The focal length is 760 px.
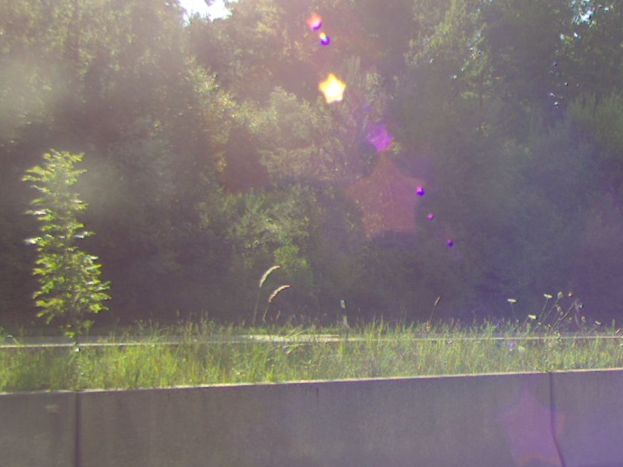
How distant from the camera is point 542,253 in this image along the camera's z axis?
104 ft

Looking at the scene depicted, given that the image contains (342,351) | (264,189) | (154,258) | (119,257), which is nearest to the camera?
(342,351)

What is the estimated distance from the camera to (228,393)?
5.25 metres

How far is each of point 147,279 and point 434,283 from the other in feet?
35.1

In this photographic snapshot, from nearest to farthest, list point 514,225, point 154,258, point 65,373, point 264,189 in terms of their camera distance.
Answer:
point 65,373, point 154,258, point 514,225, point 264,189

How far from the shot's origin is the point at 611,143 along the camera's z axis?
33659 mm

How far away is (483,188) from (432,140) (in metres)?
3.27

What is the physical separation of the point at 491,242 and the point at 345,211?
19.9 feet

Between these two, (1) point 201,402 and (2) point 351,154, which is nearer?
(1) point 201,402

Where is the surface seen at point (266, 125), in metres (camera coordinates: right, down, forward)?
(-2.33, -5.82, 45.18)

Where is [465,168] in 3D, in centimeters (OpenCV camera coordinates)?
(661, -274, 3260)

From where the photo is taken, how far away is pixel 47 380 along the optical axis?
5250mm

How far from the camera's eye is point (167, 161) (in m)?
26.6

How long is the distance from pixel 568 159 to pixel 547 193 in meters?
2.33

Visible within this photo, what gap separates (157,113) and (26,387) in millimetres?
22964

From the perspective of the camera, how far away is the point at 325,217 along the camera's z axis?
96.8 ft

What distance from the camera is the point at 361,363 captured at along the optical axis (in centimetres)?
612

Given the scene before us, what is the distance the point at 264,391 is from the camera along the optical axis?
5357mm

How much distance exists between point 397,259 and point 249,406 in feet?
81.2

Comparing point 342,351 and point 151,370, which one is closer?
point 151,370

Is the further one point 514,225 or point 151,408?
point 514,225

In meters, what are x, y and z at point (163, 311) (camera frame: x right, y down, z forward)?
(-4.65, 2.49, 26.40)

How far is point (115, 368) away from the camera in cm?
541
